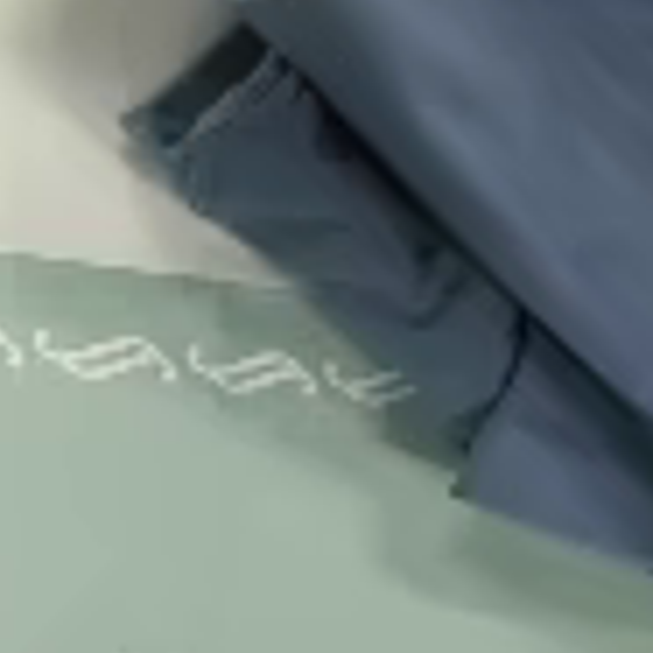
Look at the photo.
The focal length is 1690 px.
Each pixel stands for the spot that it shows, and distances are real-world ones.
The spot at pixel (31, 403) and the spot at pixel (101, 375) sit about 0.017 m from each other.
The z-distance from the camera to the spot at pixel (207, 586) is 0.359 m.
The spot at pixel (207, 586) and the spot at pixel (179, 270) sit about 0.068 m from each other.
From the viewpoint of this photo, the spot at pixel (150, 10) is 0.362 m away.
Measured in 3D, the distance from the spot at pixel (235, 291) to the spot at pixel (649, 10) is 0.114 m.
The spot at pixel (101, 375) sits 0.350 m from the camera.
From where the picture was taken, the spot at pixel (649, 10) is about 0.393 m away.
